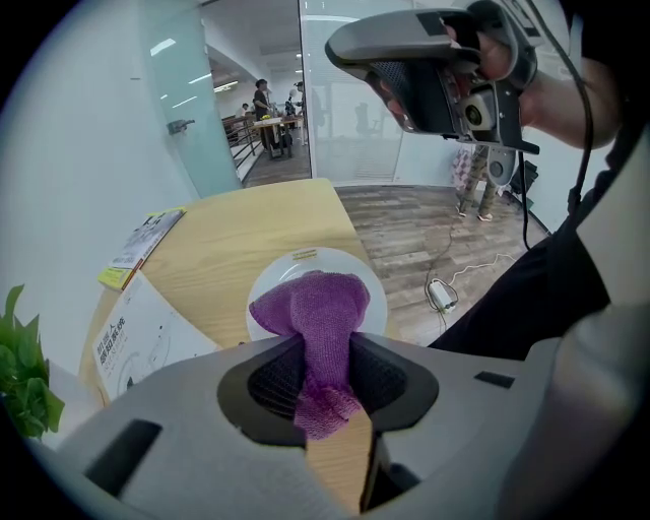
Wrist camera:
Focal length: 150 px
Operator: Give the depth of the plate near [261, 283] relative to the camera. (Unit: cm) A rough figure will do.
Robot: 18 cm.
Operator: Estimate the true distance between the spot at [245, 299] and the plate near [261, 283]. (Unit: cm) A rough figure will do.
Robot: 3 cm.
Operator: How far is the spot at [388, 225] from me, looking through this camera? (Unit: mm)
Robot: 1403 mm.
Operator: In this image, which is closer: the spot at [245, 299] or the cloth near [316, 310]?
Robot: The cloth near [316, 310].
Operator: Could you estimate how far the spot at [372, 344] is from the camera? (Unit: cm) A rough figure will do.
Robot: 8 cm.
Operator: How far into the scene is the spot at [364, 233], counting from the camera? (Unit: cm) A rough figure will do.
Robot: 134 cm.
